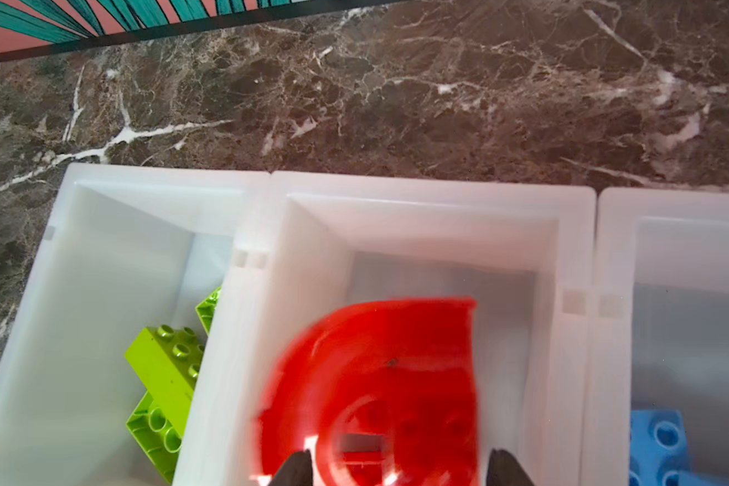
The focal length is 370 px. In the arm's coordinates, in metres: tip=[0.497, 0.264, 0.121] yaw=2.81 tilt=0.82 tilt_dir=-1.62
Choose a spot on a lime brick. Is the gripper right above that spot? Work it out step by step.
Lime brick: pixel (158, 438)
Spot straight below the gripper: (449, 427)
Error right in the image ≈ -0.169 m
Error up in the image ≈ -0.007 m
Image right, in the arm's axes = (cos(yaw), sin(yaw)) = (cos(2.81), sin(2.81)) = (-0.946, 0.326)
Image up, in the arm's axes = (-sin(yaw), cos(yaw)) = (-0.326, -0.946)
Move = error right × image right + error up × image up = -0.169 × (-0.946, 0.326) + (-0.007) × (-0.326, -0.946) = (0.162, -0.048) m
Target = tip + move = (0.497, 0.264) + (0.162, -0.048) = (0.659, 0.216) m
Distance to move = √(0.162² + (-0.048)²) = 0.169 m
Lined up (within 0.02 m)? 0.169 ≥ 0.02, so no
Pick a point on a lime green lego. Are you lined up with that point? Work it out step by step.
Lime green lego: pixel (165, 352)
Spot straight below the gripper: (449, 427)
Error right in the image ≈ -0.146 m
Error up in the image ≈ 0.035 m
Image right, in the arm's axes = (cos(yaw), sin(yaw)) = (cos(2.81), sin(2.81)) = (-0.946, 0.326)
Image up, in the arm's axes = (-sin(yaw), cos(yaw)) = (-0.326, -0.946)
Move = error right × image right + error up × image up = -0.146 × (-0.946, 0.326) + 0.035 × (-0.326, -0.946) = (0.127, -0.081) m
Target = tip + move = (0.497, 0.264) + (0.127, -0.081) = (0.624, 0.183) m
Distance to move = √(0.127² + (-0.081)²) = 0.151 m
Lined up (within 0.02 m)? 0.151 ≥ 0.02, so no
